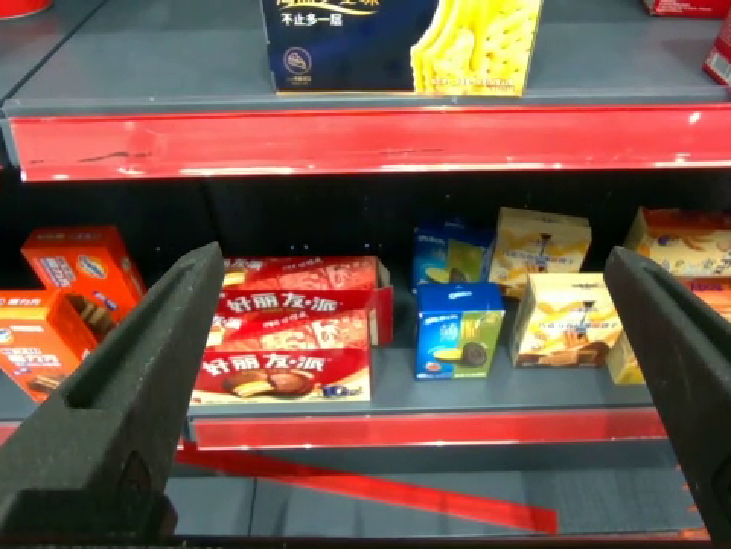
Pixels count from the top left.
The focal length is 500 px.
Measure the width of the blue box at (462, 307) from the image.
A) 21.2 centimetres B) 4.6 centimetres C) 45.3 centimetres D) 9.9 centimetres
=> D)
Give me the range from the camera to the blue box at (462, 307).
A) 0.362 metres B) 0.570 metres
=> B)
